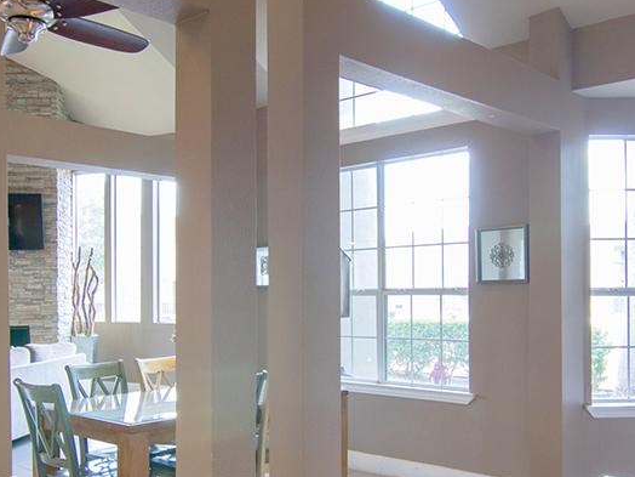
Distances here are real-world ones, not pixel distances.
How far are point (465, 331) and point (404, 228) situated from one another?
39.7 inches

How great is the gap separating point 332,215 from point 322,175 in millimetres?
168

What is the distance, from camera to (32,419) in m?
3.83

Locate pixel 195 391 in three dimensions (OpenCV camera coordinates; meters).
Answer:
(-0.44, 0.56, 2.49)

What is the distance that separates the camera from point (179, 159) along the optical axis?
2639 mm

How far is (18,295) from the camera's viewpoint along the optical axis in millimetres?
9213

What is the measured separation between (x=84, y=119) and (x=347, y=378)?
569 cm

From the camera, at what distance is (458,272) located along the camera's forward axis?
5312mm

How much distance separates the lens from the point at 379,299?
5829 millimetres

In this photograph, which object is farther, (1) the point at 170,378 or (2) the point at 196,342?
(1) the point at 170,378

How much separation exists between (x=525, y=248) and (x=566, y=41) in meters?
1.35

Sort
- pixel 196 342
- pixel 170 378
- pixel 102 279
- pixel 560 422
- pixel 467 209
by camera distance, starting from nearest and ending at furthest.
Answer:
1. pixel 196 342
2. pixel 560 422
3. pixel 467 209
4. pixel 170 378
5. pixel 102 279

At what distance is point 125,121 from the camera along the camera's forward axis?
29.3 ft

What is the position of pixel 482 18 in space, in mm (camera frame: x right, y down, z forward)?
(1143, -1492, 4968)

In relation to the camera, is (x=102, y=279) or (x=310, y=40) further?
(x=102, y=279)

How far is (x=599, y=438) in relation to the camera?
4609 millimetres

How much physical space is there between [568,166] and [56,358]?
5.06 m

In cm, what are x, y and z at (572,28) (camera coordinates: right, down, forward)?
(168, -136, 472)

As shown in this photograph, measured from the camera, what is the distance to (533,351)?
4592mm

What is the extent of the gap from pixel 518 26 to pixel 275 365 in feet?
10.4

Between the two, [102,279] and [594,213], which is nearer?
[594,213]

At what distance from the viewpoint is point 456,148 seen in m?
5.35

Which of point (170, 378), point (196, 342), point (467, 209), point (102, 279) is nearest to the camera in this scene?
point (196, 342)
